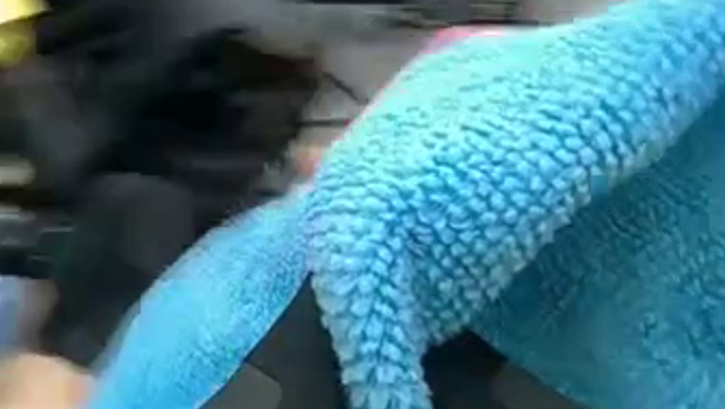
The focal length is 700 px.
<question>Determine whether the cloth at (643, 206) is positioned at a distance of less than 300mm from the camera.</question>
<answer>yes</answer>
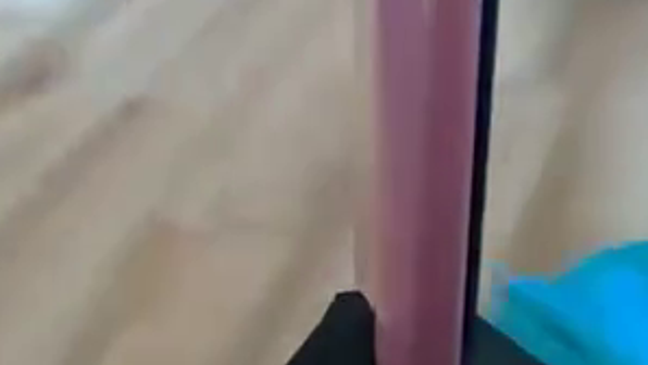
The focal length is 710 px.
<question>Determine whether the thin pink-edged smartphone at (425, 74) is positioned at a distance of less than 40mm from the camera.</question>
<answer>no</answer>
